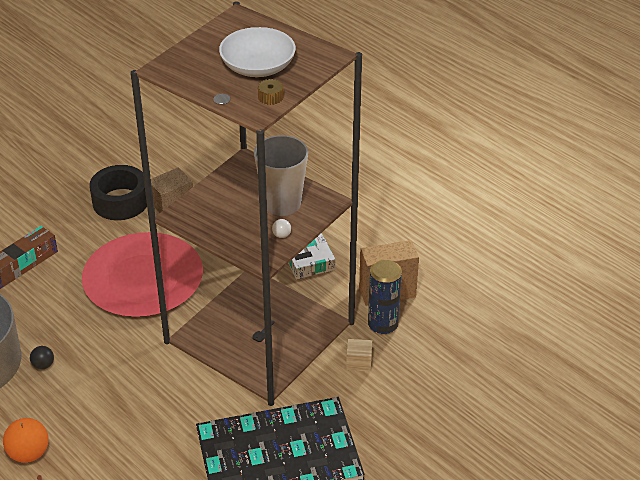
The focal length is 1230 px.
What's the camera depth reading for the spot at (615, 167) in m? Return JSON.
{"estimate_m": 2.45}

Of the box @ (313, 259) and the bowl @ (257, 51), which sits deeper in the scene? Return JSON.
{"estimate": "box"}

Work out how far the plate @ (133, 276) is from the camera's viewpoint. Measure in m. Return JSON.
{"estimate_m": 2.21}

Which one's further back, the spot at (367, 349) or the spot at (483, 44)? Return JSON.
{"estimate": "spot at (483, 44)"}

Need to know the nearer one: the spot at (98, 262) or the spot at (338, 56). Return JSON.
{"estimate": "spot at (338, 56)"}

